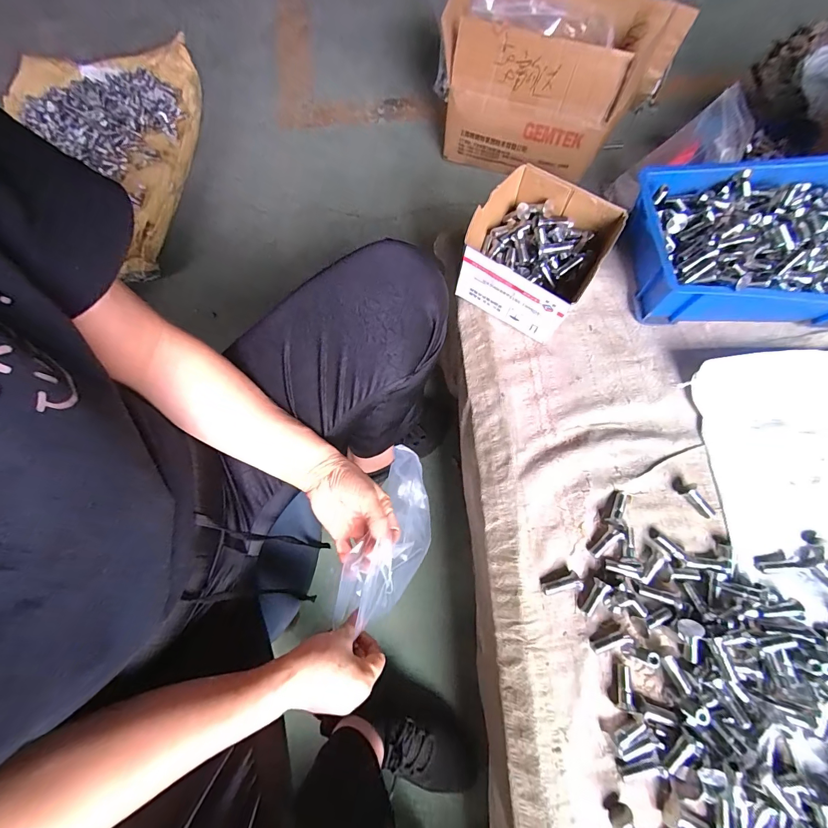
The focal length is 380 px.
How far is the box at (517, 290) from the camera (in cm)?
44.4
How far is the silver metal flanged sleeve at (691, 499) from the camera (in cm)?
39.5
